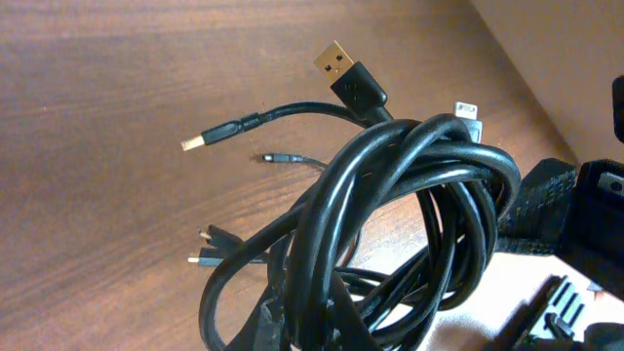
Where along the depth axis is point [64, 209], counting from the camera? I need it in inches.
=> ~11.6 inches.
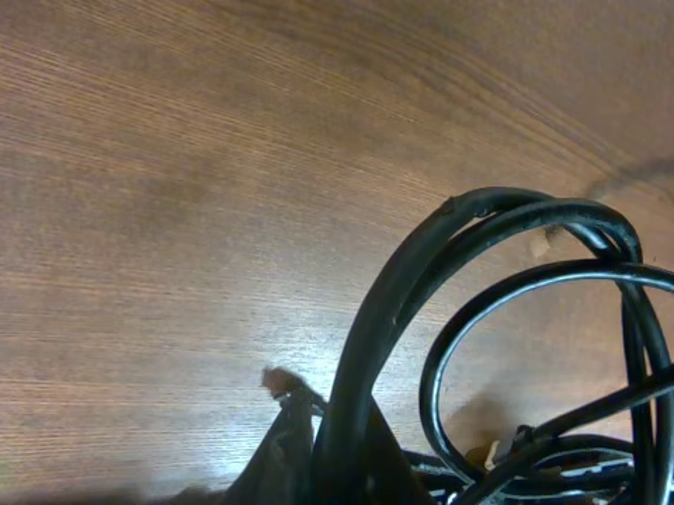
Where along the depth axis is point [152, 128], counting from the camera? I need it in inches.
=> ~9.8 inches.
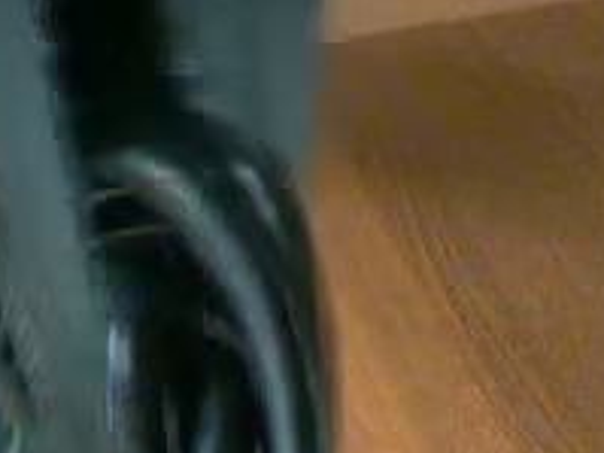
Where along the depth axis is point [204, 378], counting from the camera? I need it in inches.
=> ~4.1 inches.
